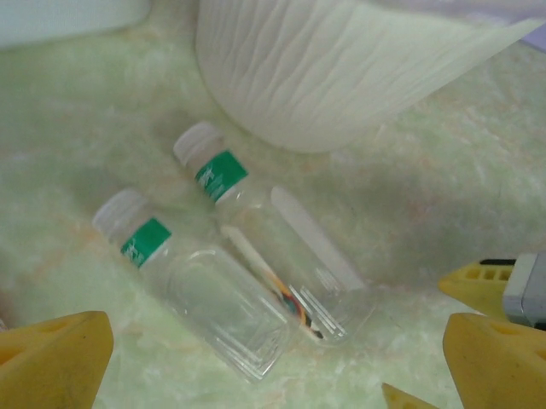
depth of the spot at <54, 127> (mm)	271
distance camera to the spot at <224, 344> (mm)	230
the spot at <420, 265> farther than the spot at <163, 60> by (mm)	52
larger camera distance the spot at <290, 56> or the spot at <129, 130>	spot at <129, 130>
camera depth of the spot at <93, 91> (mm)	290
distance from the spot at <290, 56> to the spot at <224, 344> (mm)	203
